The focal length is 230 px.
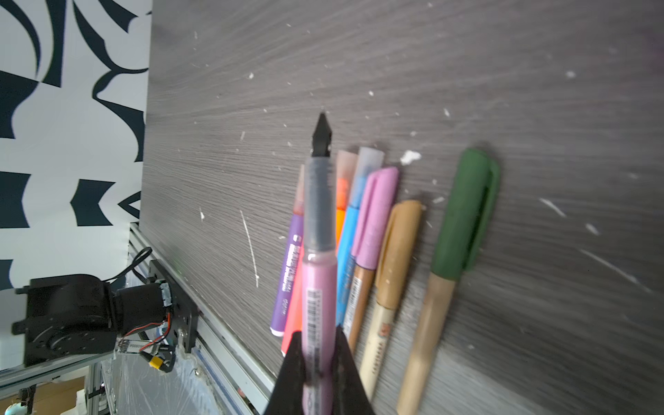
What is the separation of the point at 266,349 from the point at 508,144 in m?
0.23

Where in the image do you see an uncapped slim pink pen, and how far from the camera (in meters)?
(319,273), 0.069 meters

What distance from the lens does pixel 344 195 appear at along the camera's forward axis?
0.15 metres

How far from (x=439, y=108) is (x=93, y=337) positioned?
0.42 m

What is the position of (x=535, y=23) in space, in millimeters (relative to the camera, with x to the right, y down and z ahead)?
(95, -76, 101)

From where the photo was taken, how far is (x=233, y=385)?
0.839 ft

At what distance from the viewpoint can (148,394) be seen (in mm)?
444

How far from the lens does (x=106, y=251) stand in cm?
56.0

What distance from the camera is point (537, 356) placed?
0.10 m

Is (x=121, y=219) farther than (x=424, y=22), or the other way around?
(x=121, y=219)

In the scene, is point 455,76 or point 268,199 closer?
point 455,76

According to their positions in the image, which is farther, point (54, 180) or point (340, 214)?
point (54, 180)

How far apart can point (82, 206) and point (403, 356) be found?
0.69m

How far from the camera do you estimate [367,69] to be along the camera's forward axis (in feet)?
0.51

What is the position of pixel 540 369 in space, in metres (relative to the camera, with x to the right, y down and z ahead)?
(0.094, 0.064, 0.098)

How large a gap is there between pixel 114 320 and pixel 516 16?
456 mm

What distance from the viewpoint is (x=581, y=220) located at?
0.09m

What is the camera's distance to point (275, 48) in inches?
8.56
